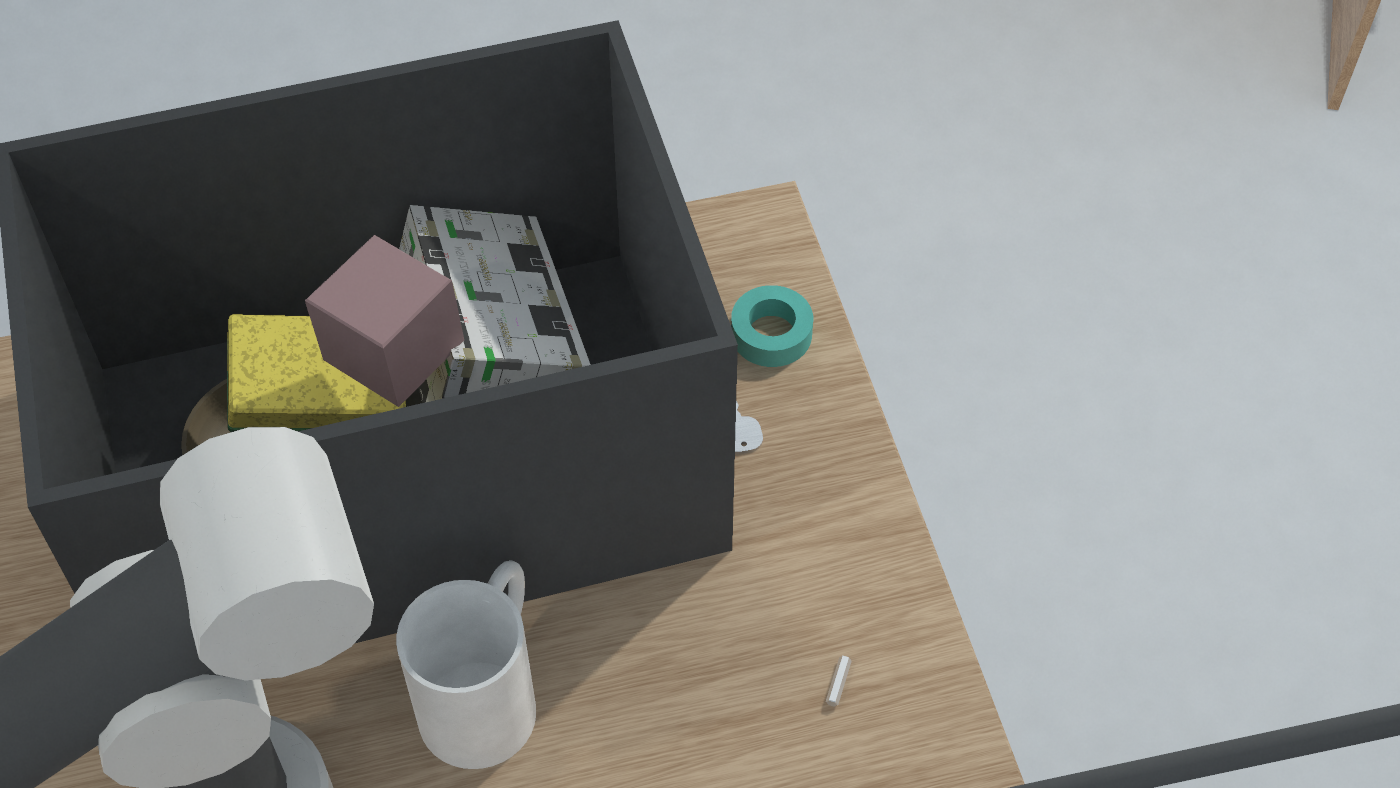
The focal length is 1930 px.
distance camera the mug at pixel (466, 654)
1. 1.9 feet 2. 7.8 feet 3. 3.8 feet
3.
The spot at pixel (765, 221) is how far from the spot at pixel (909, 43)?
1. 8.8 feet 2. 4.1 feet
2.
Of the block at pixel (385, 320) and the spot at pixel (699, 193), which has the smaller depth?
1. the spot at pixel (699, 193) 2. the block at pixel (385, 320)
2.
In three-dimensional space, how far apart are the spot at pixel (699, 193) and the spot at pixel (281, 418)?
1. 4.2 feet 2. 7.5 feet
1.
